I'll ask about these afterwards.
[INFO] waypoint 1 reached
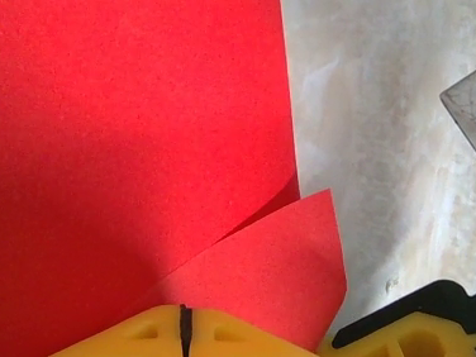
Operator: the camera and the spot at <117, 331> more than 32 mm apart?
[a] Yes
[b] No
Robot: a
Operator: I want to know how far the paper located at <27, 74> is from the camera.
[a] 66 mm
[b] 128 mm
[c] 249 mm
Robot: a
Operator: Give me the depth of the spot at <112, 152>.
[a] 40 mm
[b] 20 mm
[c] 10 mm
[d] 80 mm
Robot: d
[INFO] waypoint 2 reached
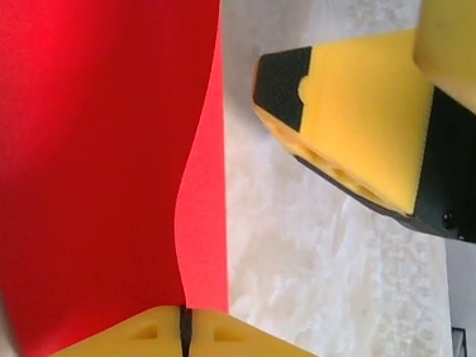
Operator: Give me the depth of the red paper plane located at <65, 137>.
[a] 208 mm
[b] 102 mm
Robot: b
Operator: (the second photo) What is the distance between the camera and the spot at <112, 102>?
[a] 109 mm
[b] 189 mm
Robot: a
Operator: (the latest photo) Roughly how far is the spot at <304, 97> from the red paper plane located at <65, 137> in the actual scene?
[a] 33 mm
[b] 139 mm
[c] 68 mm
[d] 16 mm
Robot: c
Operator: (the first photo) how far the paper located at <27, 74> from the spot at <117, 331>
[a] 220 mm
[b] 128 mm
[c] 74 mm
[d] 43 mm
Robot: d
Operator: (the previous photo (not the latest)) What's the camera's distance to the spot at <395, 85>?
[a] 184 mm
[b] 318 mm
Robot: a
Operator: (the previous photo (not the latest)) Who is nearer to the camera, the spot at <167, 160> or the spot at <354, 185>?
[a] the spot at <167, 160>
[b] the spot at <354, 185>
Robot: a
